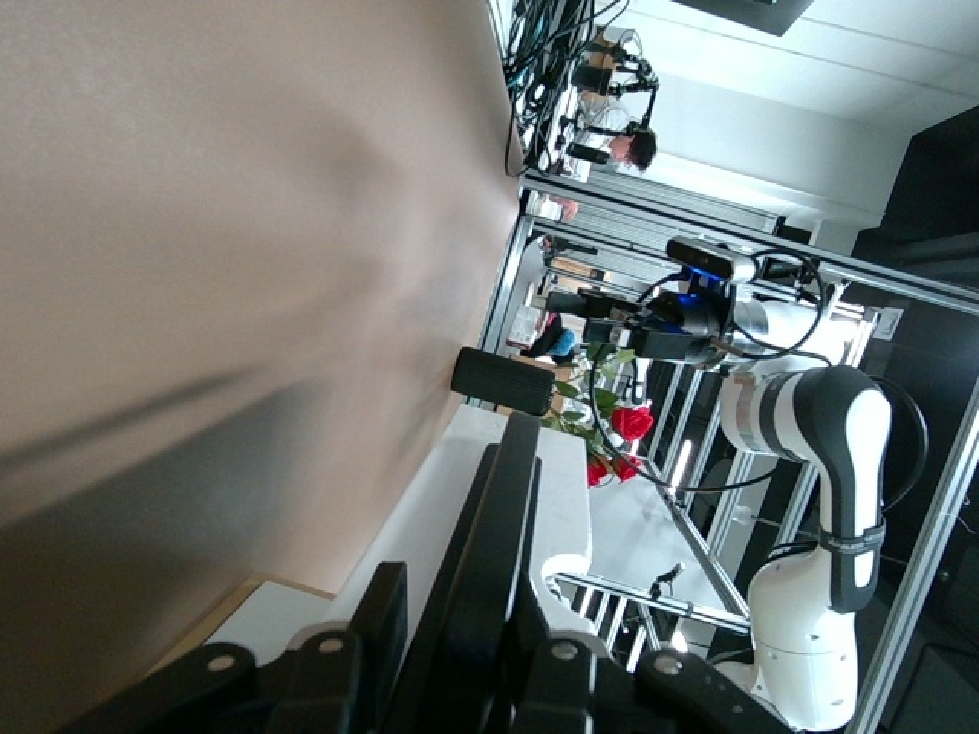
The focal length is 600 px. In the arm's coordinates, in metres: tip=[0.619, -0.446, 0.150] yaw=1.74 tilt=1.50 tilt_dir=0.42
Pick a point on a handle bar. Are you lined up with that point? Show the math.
Handle bar: at (493, 551)
Spot straight below the gripper: (427, 589)
Offset right in the image ≈ 0.016 m
Offset up in the image ≈ 0.017 m
Image right, in the arm's axes = (cos(yaw), sin(yaw)) = (cos(1.74), sin(1.74)) = (-0.168, 0.986)
Image up, in the arm's axes = (-sin(yaw), cos(yaw)) = (-0.986, -0.168)
Move = offset right · image right + offset up · image up = 0.016 · (-0.168, 0.986) + 0.017 · (-0.986, -0.168) = (-0.019, 0.013) m
Target = tip + move = (0.619, -0.446) + (-0.019, 0.013) = (0.600, -0.433) m
Length of the move = √((-0.019)² + 0.013²) = 0.023 m
Lined up (within 0.02 m)? 0.023 ≥ 0.02, so no
